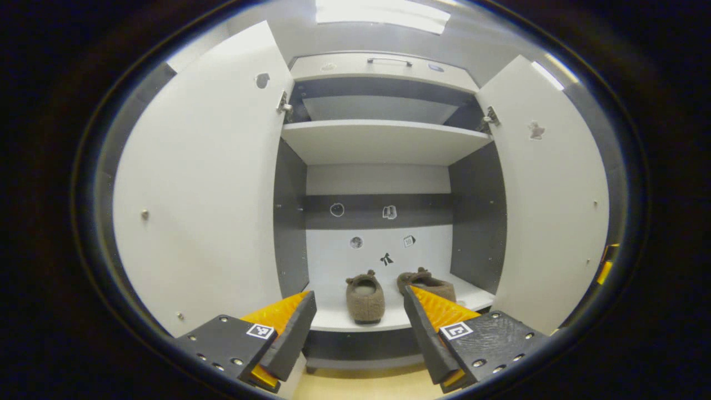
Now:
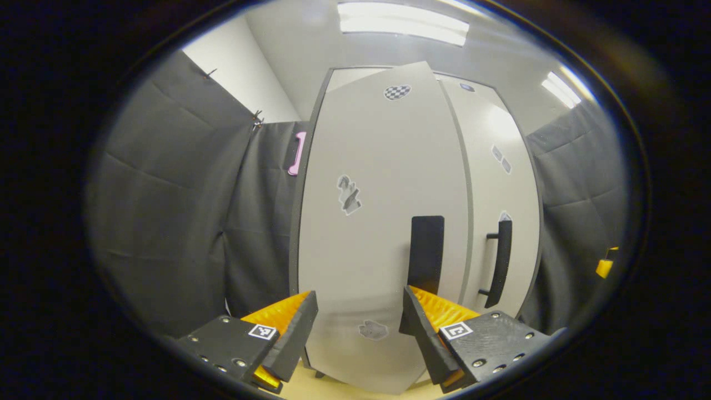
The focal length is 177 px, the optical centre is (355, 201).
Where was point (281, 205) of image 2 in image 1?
hidden
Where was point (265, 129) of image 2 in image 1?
hidden
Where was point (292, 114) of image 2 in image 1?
hidden
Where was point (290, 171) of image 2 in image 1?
hidden
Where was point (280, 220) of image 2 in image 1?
hidden
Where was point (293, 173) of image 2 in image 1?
hidden
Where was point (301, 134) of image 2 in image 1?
hidden
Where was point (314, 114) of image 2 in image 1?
hidden
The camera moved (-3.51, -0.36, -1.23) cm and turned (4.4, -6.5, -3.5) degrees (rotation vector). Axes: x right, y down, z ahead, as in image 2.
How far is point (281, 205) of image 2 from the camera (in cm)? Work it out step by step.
In image 1: hidden, so can't triangulate
Estimated depth ≈ 93.8 cm
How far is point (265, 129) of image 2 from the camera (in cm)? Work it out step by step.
In image 1: hidden, so can't triangulate
Estimated depth ≈ 108.2 cm
